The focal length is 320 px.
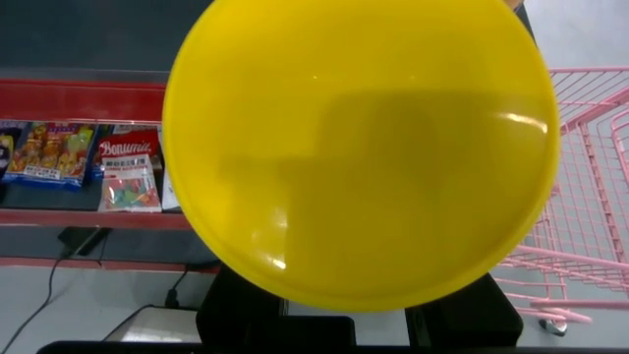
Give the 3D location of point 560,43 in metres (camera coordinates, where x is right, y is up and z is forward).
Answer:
(1.198, 0.648, 1.551)

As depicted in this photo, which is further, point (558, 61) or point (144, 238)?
point (558, 61)

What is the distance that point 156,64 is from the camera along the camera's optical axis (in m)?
0.27

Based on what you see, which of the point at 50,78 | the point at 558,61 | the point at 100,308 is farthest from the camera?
the point at 558,61

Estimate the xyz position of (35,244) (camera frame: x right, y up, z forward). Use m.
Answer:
(-0.904, -0.218, 1.046)

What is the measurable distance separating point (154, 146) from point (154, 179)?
0.07 meters

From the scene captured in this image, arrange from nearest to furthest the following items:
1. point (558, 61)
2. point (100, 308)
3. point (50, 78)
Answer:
1. point (50, 78)
2. point (100, 308)
3. point (558, 61)

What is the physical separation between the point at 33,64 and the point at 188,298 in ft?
3.08

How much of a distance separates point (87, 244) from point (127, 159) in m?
0.57

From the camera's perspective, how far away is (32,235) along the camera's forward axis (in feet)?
3.45

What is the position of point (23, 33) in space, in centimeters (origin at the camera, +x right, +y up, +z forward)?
(-25.8, 12.8, 28.7)

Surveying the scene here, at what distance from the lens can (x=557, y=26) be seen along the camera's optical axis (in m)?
1.58

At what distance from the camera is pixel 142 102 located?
276mm

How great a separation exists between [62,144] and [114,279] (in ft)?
1.89

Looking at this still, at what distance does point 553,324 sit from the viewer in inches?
36.96

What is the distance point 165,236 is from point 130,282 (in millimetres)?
193

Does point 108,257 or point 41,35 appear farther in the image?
point 108,257

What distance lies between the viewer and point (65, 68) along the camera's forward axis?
27.0 cm

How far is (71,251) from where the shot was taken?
103.8cm

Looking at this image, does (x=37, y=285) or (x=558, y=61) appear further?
(x=558, y=61)

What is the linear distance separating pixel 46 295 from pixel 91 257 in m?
0.20

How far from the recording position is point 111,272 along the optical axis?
1.07 meters

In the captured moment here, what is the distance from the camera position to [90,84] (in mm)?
268
